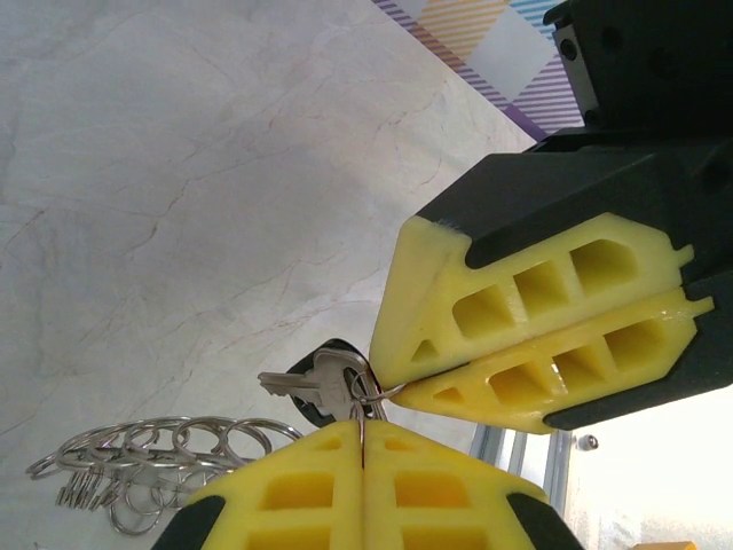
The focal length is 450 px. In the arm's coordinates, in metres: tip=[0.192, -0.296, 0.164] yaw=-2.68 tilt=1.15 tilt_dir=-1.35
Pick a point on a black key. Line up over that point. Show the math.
Black key: pixel (309, 410)
Going straight down, the gripper lands at: (206, 531)
Gap right in the image ≈ 0.001 m
Gap up in the image ≈ 0.020 m
Image right, in the arm's axes = (cos(yaw), sin(yaw)) = (cos(-2.68), sin(-2.68)) = (-0.895, -0.445)
Image up, in the arm's axes = (-sin(yaw), cos(yaw)) = (0.445, -0.895)
Move = gap right × image right + gap up × image up = 0.001 × (-0.895, -0.445) + 0.020 × (0.445, -0.895) = (0.008, -0.018) m
Goal = tip + move = (0.192, -0.296) + (0.008, -0.018) = (0.200, -0.314) m
Distance to move = √(0.008² + (-0.018)²) = 0.01970 m
Lined up before moving (within 0.02 m)? 0.01970 < 0.02, so yes
